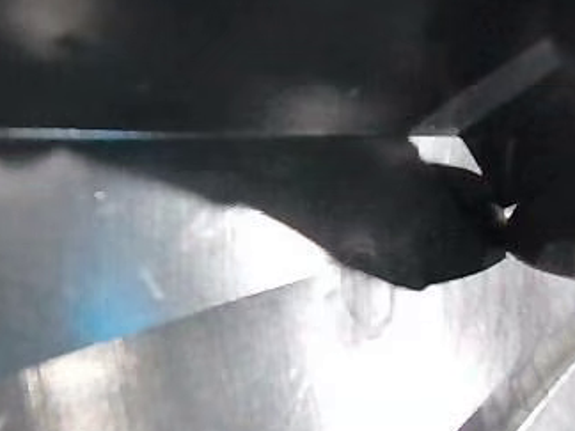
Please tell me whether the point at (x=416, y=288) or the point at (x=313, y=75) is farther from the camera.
the point at (x=416, y=288)
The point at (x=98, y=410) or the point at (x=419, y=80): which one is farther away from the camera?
the point at (x=419, y=80)
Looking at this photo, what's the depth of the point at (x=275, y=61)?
8.9 cm
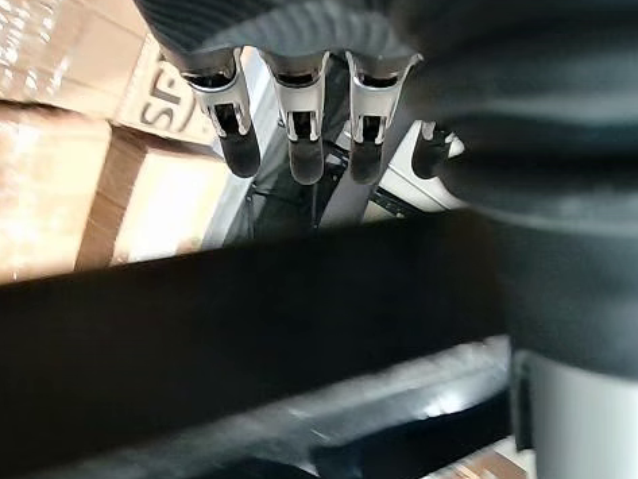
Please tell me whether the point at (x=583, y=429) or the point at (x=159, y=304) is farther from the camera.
the point at (x=159, y=304)
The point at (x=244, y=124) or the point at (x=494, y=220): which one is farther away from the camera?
the point at (x=244, y=124)
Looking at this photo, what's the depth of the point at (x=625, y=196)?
5.1 cm
